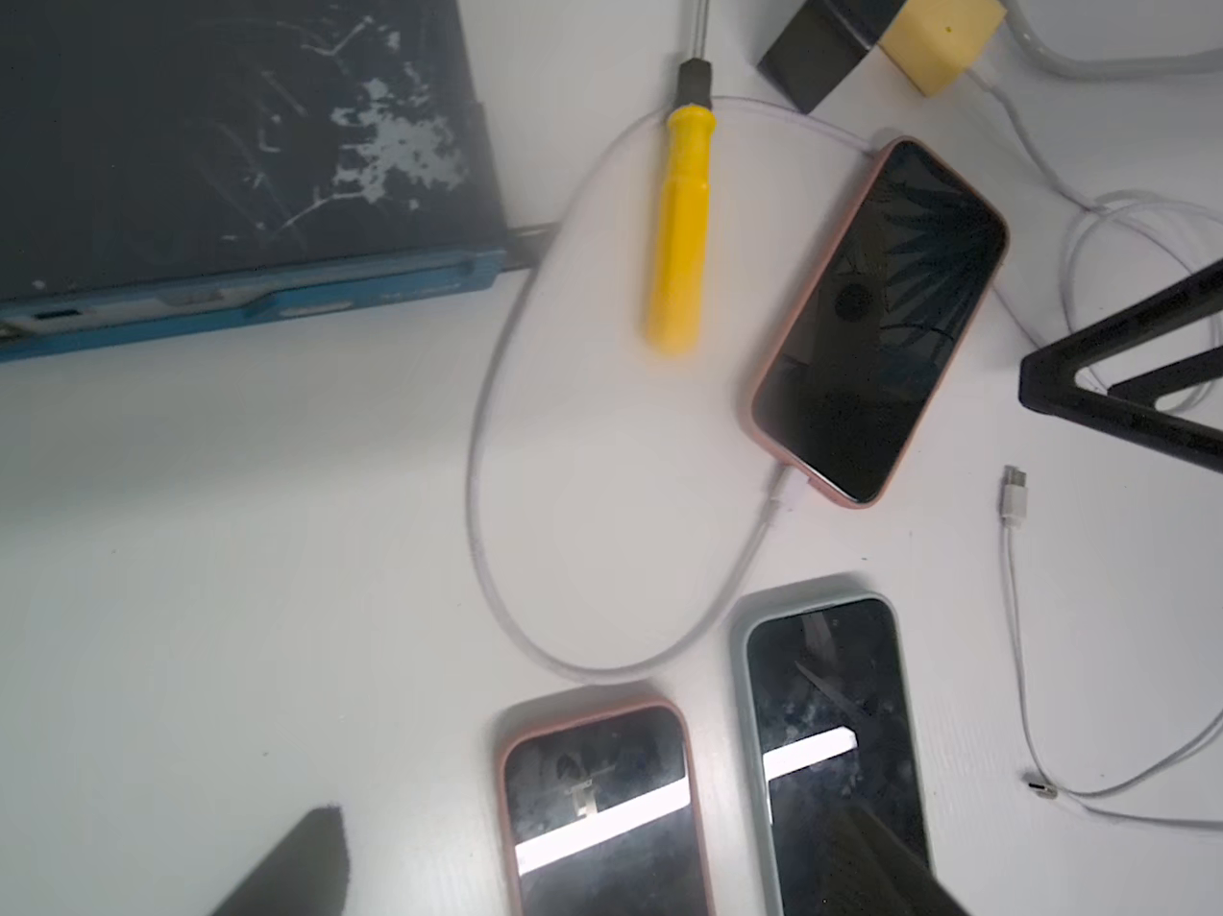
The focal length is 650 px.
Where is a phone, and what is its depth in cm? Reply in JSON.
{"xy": [888, 302], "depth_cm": 28.0}
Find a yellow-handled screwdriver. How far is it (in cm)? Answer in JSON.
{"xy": [690, 122], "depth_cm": 25.8}
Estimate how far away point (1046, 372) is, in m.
0.225
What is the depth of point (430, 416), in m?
0.241
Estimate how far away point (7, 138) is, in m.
0.173
